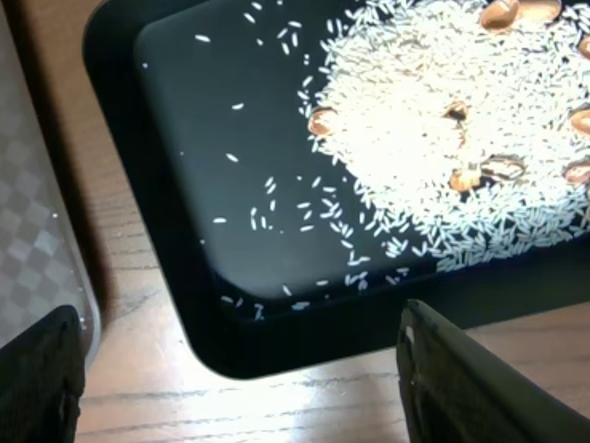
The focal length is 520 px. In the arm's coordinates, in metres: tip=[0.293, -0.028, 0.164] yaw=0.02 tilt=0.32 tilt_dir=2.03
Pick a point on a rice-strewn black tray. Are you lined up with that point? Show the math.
Rice-strewn black tray: pixel (200, 104)
Going straight down, the gripper lands at: (279, 182)
Offset right in the picture ≈ -0.040 m
Offset up in the picture ≈ 0.038 m
Picture right, in the arm's axes = (cos(yaw), sin(yaw)) = (cos(0.02), sin(0.02)) = (1.000, 0.020)
Picture up, in the arm's axes = (-sin(yaw), cos(yaw)) = (-0.020, 1.000)
Move = offset right * picture right + offset up * picture up = -0.040 * (1.000, 0.020) + 0.038 * (-0.020, 1.000) = (-0.041, 0.037) m
New position = tip + move = (0.293, -0.028) + (-0.041, 0.037) = (0.252, 0.009) m
Distance to move = sqrt((-0.041)^2 + 0.037^2) = 0.055 m
Lined up (within 0.02 m)? 0.055 >= 0.02, so no
